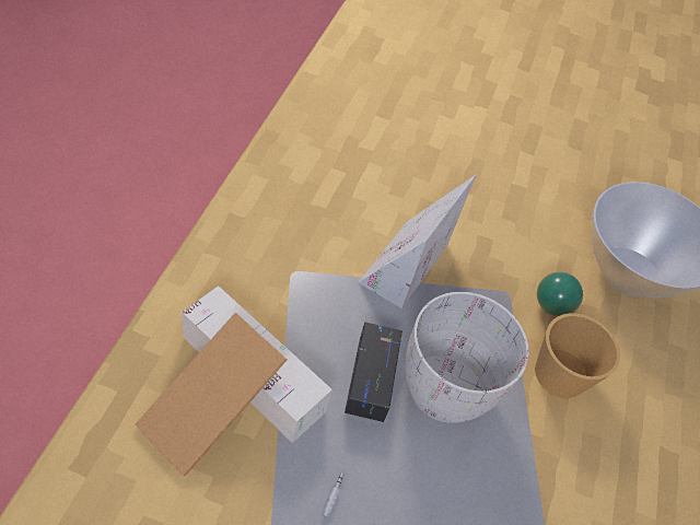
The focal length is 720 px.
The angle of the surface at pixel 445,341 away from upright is 17°.
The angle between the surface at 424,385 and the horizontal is 87°.
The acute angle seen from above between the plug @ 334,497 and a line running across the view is 69°.
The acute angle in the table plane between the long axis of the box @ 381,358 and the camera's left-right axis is 80°.
